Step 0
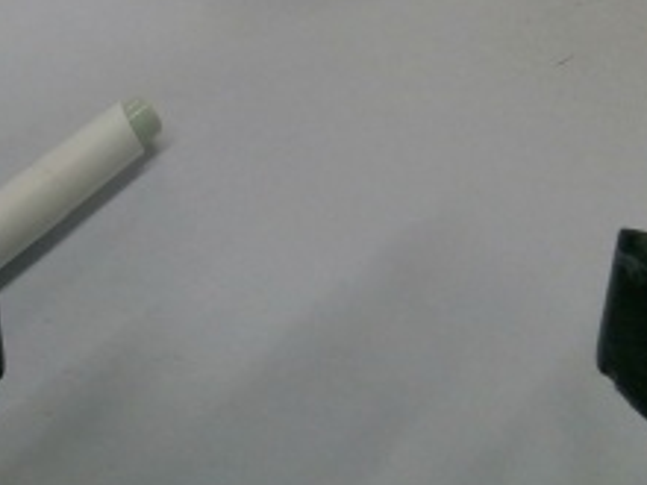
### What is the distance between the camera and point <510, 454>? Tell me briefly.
Point <510, 454> is at a depth of 12.6 cm.

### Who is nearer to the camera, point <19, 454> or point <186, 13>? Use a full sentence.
Between point <186, 13> and point <19, 454>, the nearer to the camera turns out to be point <19, 454>.

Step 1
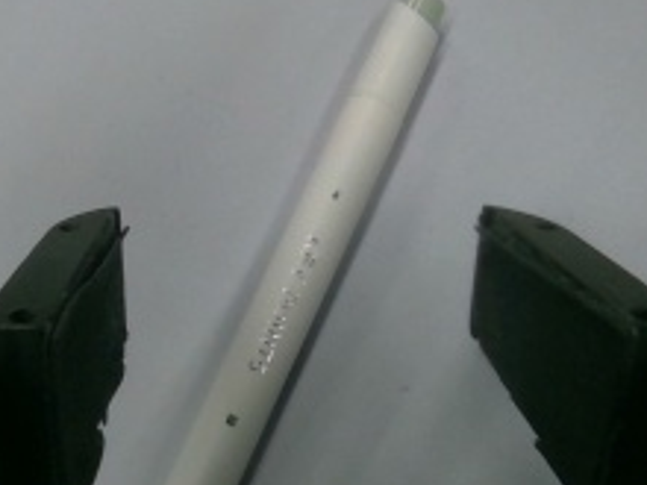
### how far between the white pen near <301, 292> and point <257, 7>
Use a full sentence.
Going straight from the white pen near <301, 292> to point <257, 7> covers 7.7 cm.

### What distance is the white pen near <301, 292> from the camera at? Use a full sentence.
In this image, the depth of the white pen near <301, 292> is roughly 12.6 cm.

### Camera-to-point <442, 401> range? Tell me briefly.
Point <442, 401> appears at a camera distance of 12.7 cm.

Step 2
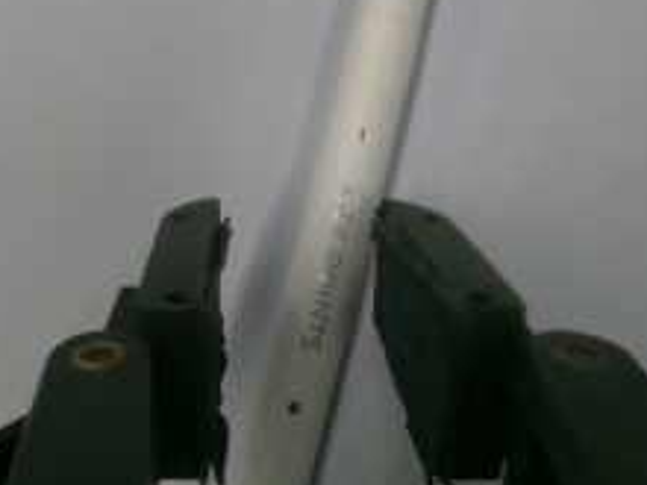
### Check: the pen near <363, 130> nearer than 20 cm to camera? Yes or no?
Yes

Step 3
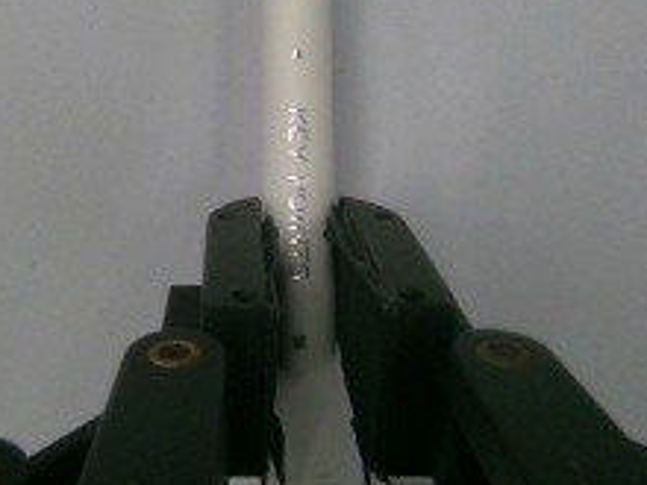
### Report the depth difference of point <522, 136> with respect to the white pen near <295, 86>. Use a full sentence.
The distance from the camera to point <522, 136> exceeds that to the white pen near <295, 86> by 2.8 cm.

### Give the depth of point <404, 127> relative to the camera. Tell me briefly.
Point <404, 127> has a depth from the camera of 13.2 cm.

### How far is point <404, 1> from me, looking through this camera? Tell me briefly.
The depth of point <404, 1> is 13.5 cm.

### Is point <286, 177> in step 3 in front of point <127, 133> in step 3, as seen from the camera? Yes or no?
Yes

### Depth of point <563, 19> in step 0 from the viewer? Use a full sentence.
In camera coordinates, point <563, 19> in step 0 has a depth of 19.1 cm.

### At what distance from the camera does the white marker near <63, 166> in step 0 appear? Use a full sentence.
Looking through the camera, the white marker near <63, 166> in step 0 is about 12.6 cm away.

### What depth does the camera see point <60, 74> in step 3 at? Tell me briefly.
Point <60, 74> in step 3 is at a depth of 13.8 cm.

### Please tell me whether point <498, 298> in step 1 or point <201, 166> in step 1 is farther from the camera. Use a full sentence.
Checking point <498, 298> in step 1 against point <201, 166> in step 1, the farther from the camera turns out to be point <201, 166> in step 1.

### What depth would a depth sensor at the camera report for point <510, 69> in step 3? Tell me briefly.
Point <510, 69> in step 3 is at a depth of 13.2 cm.

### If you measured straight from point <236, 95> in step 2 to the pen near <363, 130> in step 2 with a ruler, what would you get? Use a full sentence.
Going straight from point <236, 95> in step 2 to the pen near <363, 130> in step 2 covers 3.0 cm.

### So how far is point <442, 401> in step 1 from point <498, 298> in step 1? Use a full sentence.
The 3D distance between point <442, 401> in step 1 and point <498, 298> in step 1 comes to 3.7 cm.

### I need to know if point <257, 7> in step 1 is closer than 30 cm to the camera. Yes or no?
Yes

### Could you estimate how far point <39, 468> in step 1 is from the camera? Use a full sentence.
From the look of it, point <39, 468> in step 1 is 6.8 cm from the camera.

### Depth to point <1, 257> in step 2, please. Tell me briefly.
Point <1, 257> in step 2 sits 13.0 cm from the camera.

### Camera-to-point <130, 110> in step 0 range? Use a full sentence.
Seen from the camera, point <130, 110> in step 0 lies at a depth of 13.6 cm.

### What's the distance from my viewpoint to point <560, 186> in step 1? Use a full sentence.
The z-distance from the camera to point <560, 186> in step 1 is 13.6 cm.

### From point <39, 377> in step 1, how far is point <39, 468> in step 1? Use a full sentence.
The direct distance between point <39, 377> in step 1 and point <39, 468> in step 1 works out to 1.1 cm.

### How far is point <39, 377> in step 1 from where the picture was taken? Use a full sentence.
From the look of it, point <39, 377> in step 1 is 6.5 cm from the camera.

